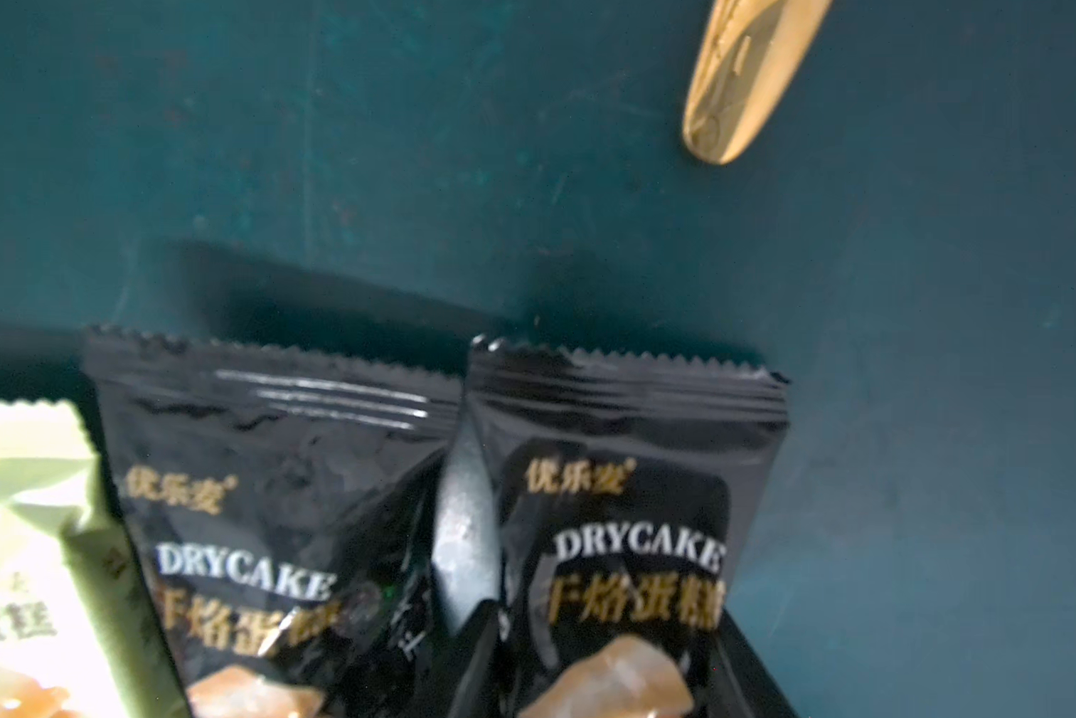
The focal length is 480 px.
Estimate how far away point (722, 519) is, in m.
0.078
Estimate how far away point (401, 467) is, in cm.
7.4
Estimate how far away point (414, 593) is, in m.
0.088
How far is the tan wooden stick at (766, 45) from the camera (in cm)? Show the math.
Real size ≈ 1.6 cm
Endpoints: (709, 18), (800, 62)
Size in the image = √((800 - 709)² + (62 - 18)²) = 101 px
Distance from the camera = focal length × real size / size in the image = 480 × 1.6 / 101 = 7.6 cm
